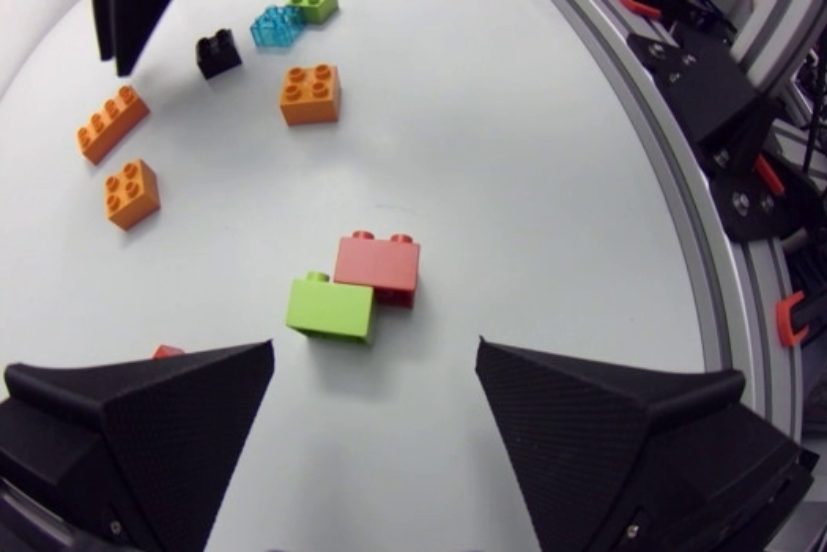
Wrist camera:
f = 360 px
Input: If the robot turned its wrist camera as little as possible so that the orange brick seen at <125, 111> ended up dead centre, would it turn left or right?
1) left
2) right
Output: 1)
Input: After rotating the image 180 degrees, would the green brick seen at <328, 306> be shown higher than the orange brick seen at <125, 111>?
1) no
2) yes
Output: 2)
Input: If you extend the line from the orange brick seen at <125, 111> through the green brick seen at <328, 306> beyond the green brick seen at <328, 306>, does it keep heading right or left horizontally?
1) right
2) left
Output: 1)
Input: Cutting a taut straight cable from the camera to each object, which object, the orange brick seen at <125, 111> or the green brick seen at <328, 306>, gets the shorter cable?
1) the orange brick
2) the green brick
Output: 2)
